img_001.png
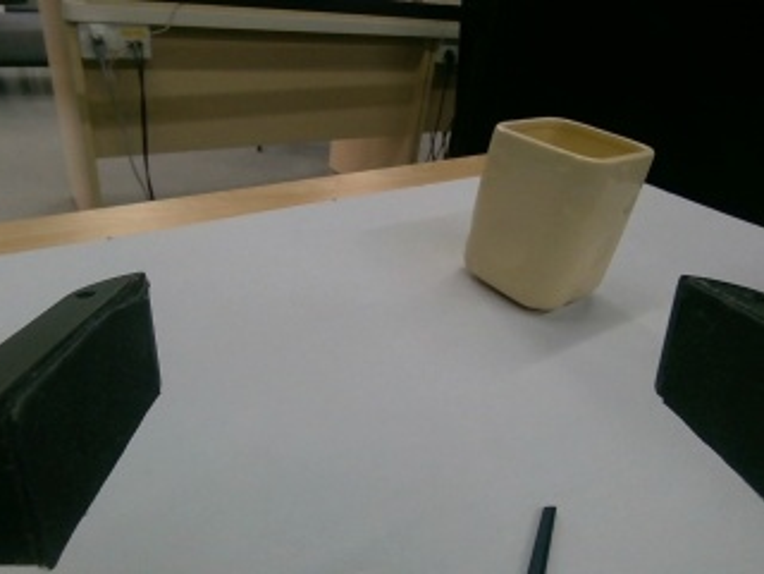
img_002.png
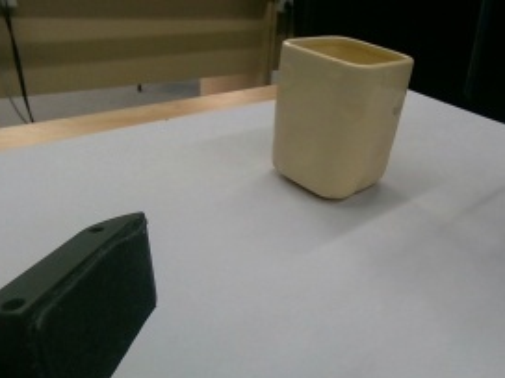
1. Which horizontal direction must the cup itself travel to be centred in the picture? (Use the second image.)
left
